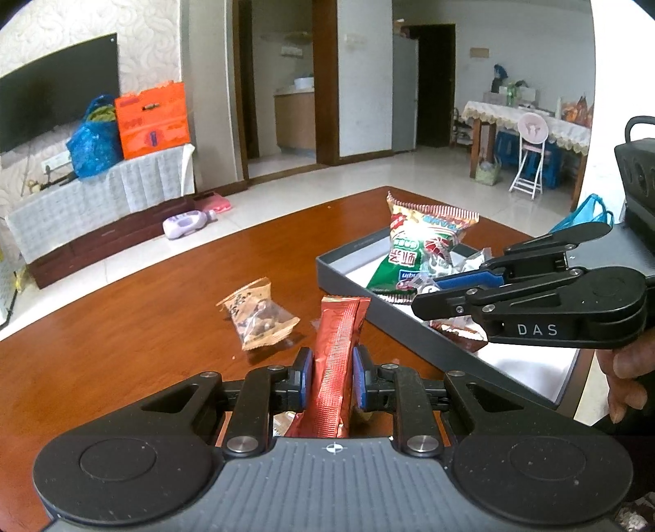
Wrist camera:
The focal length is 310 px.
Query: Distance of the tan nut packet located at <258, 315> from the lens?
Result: Around 30.1 cm.
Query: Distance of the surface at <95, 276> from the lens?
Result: Around 126.7 cm.
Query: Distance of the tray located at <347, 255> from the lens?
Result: Around 40.0 cm.
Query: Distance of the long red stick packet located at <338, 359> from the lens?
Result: Around 14.4 cm.
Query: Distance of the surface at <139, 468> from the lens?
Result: Around 4.4 cm.
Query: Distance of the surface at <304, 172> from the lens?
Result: Around 273.0 cm.
